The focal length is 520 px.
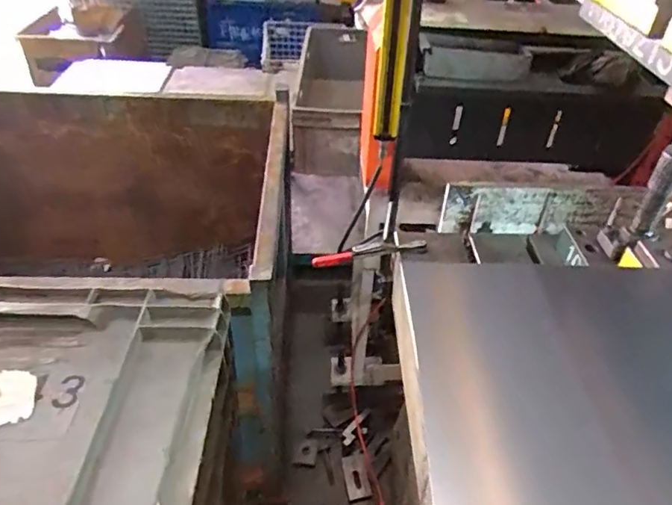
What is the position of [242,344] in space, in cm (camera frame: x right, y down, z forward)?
(-21.9, 21.7, 124.6)

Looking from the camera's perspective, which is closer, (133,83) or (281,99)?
(281,99)

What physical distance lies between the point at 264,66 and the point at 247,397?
1982 mm

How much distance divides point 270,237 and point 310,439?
3.199 feet

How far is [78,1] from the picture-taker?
2336 mm

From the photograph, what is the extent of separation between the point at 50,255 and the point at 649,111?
6.581 ft

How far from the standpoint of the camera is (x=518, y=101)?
1283mm

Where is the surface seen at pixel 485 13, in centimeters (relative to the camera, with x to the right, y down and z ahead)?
(38.6, -61.3, 132.4)

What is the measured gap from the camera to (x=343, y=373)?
6.272ft

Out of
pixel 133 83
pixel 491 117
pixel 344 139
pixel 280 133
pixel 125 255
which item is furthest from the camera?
pixel 133 83

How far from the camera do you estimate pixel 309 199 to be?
279.6 centimetres

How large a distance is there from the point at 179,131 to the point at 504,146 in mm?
1085

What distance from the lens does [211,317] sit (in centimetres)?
56.9

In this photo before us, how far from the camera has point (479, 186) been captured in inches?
47.67

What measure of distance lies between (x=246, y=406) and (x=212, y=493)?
870 millimetres

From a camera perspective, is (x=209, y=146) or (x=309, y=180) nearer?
(x=209, y=146)

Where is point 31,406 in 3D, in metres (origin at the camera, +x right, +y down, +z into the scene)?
(-0.273, 0.139, 0.486)

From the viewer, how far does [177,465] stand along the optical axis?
1.532ft

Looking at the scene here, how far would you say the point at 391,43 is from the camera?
1092 mm

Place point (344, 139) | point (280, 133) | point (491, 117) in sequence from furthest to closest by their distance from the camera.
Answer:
point (344, 139) > point (280, 133) > point (491, 117)

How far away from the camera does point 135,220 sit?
2037 millimetres

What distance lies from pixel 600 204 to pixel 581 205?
0.046 m
